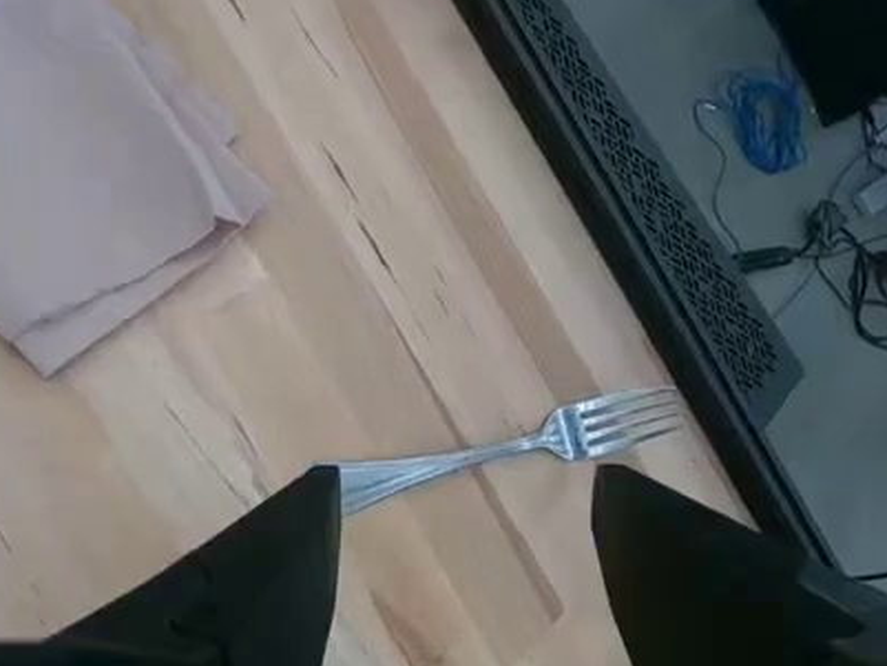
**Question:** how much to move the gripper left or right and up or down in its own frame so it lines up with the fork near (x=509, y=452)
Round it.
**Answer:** The sideways and vertical offset from the gripper's axis to the fork near (x=509, y=452) is 4 centimeters to the right and 10 centimeters down.

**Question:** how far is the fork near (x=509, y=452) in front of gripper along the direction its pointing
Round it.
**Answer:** The forward offset of the fork near (x=509, y=452) from the gripper's fingertips along the approach axis is 20 centimeters.

